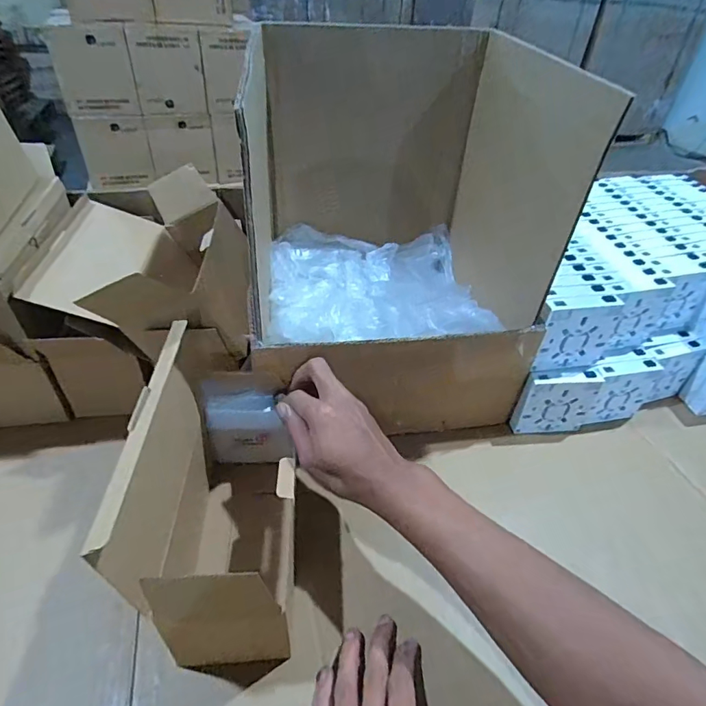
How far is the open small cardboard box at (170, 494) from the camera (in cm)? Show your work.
Endpoints: (196, 329), (183, 666)
Real size ≈ 28.7 cm
Size in the image = √((196 − 183)² + (666 − 329)²) = 337 px
Focal length ≈ 460 px
Distance from the camera = focal length × real size / size in the image = 460 × 28.7 / 337 = 39.2 cm
